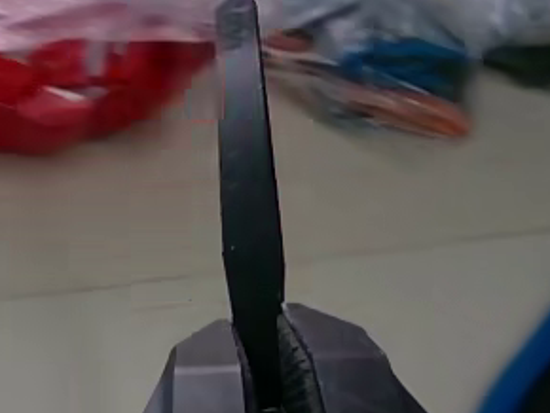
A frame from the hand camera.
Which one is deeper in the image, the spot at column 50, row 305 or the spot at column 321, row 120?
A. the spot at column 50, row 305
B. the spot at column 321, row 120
B.
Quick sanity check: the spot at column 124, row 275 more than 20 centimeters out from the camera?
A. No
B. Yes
B.
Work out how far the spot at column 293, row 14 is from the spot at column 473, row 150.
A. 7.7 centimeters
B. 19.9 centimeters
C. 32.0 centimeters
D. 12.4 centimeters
D.
